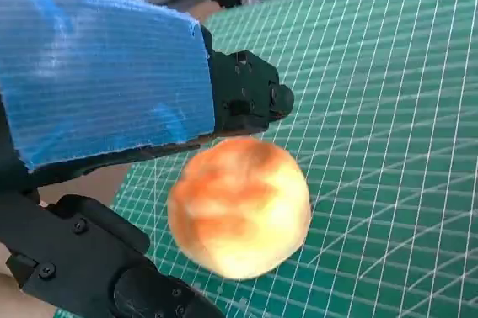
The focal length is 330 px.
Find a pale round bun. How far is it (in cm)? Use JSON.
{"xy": [239, 209], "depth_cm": 14.9}
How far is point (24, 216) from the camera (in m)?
0.074
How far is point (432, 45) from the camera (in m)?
0.188
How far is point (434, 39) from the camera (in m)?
0.189
